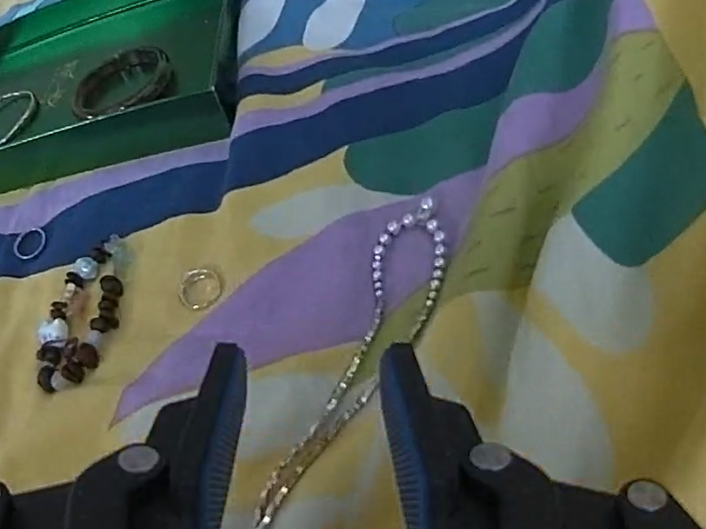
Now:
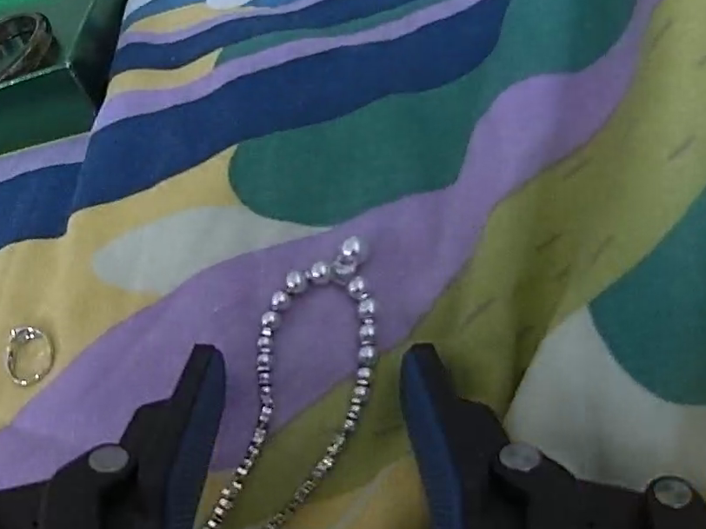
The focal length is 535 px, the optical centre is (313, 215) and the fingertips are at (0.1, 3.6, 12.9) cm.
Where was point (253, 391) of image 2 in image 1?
[371, 293]
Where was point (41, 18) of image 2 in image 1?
[159, 52]
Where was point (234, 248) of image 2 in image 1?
[352, 209]
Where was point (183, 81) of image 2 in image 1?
[299, 102]
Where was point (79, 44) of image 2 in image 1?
[215, 76]
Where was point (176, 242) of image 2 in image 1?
[311, 207]
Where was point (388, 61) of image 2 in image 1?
[445, 87]
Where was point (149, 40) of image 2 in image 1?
[265, 72]
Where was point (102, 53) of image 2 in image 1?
[226, 82]
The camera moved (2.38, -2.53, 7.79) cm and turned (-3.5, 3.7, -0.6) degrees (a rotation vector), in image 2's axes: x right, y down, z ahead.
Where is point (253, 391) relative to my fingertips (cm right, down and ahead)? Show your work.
In image 1: (371, 293)
Lens distortion: small
Without the rotation = (371, 293) rotated by (3.5, -3.7, 0.6) degrees = (335, 260)
Parallax in y = 260 - 391 = -131 px
Pixels from centre = 260 - 215 = 45 px
Depth = (focal length · move down - pixels from centre · move ahead) / parallax = (535 · (-2.53) - 45 · 7.79) / (-131) = (-1353.55 - 350.55) / (-131) = -1704.1 / (-131) = 13.0 cm
Right of the camera ≈ -1.5 cm
Down from the camera ≈ 4.5 cm
Offset = (right, down, depth) - fingertips = (-1.5, 4.5, 13.0) - (0.1, 3.6, 12.9) = (-1.6, 0.9, 0.1) cm
Would closing now pinch that exact spot? yes
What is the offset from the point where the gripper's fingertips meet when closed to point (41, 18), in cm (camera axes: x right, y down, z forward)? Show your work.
In image 1: (159, 52)
Lens distortion: too large to triangulate
Depth by eye ≈ 24.8 cm
Right of the camera ≈ -14.7 cm
Down from the camera ≈ -10.7 cm
Offset = (right, down, depth) - fingertips = (-14.7, -10.7, 24.8) - (0.1, 3.6, 12.9) = (-14.8, -14.3, 11.9) cm
Would closing now pinch that exact spot? no
